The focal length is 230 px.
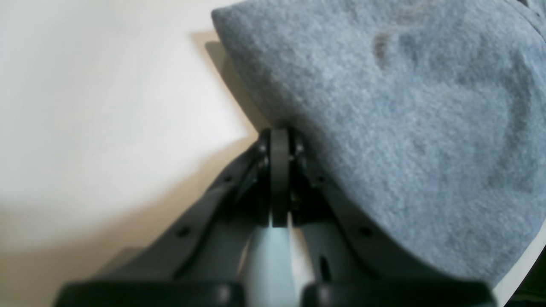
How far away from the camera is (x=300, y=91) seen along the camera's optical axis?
10.7cm

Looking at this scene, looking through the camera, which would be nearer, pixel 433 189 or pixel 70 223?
pixel 70 223

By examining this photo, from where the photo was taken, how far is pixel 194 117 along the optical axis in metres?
0.113

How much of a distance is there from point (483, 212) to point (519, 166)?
0.041 meters

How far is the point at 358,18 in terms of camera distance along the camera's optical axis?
0.419 feet

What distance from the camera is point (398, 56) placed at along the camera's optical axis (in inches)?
5.15

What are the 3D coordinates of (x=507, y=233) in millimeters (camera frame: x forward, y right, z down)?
(142, 144, 49)

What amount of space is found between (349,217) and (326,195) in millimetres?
11

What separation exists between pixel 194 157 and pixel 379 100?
99mm

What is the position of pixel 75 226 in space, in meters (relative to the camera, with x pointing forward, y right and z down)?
(0.096, -0.085, 0.030)

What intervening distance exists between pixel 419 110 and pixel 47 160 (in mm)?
188

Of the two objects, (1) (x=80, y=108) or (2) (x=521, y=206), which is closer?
(1) (x=80, y=108)

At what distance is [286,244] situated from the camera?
116 mm

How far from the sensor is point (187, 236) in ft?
0.201

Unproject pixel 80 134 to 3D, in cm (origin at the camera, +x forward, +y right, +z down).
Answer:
(10.0, -8.5, -1.0)

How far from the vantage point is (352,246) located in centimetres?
5.8

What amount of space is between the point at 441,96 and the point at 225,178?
141 millimetres

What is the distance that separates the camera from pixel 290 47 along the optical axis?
107 millimetres

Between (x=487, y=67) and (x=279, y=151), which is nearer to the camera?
(x=279, y=151)

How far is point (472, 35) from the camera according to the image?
14.4cm

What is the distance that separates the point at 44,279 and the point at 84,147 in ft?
0.179
